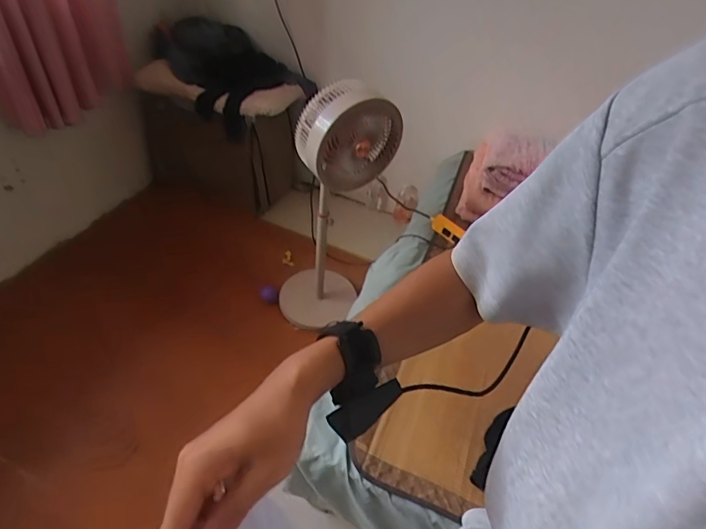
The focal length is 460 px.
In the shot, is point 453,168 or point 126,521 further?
point 453,168

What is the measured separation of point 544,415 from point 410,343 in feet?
0.455

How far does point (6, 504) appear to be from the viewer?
127.0 cm

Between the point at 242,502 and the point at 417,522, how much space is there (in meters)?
0.848

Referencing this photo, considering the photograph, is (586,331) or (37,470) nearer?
(586,331)

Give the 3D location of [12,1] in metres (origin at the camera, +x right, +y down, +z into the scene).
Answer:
(-0.971, -0.751, 1.308)

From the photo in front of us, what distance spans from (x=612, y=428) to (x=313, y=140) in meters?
1.102

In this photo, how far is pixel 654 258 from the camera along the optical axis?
0.856 feet

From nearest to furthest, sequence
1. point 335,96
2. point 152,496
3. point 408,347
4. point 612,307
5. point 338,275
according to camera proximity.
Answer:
point 612,307 < point 408,347 < point 335,96 < point 152,496 < point 338,275

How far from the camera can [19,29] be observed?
4.496 feet

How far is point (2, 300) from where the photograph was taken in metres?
1.721

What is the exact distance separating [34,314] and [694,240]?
85.00 inches

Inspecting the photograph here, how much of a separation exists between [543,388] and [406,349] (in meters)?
0.136

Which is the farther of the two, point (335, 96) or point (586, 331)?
point (335, 96)

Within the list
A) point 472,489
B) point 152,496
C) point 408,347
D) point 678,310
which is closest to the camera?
point 678,310

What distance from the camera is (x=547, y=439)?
32.8 cm

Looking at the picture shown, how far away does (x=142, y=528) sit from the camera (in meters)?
1.338

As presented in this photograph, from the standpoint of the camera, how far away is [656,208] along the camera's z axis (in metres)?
0.261

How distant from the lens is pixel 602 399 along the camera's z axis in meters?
0.290

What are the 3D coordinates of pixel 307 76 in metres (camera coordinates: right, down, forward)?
(-0.235, -0.971, 2.376)

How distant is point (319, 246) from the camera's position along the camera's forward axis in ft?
5.887

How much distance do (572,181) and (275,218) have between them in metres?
2.081

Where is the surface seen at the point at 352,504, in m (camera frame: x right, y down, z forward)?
(-0.001, 0.570, 1.097)
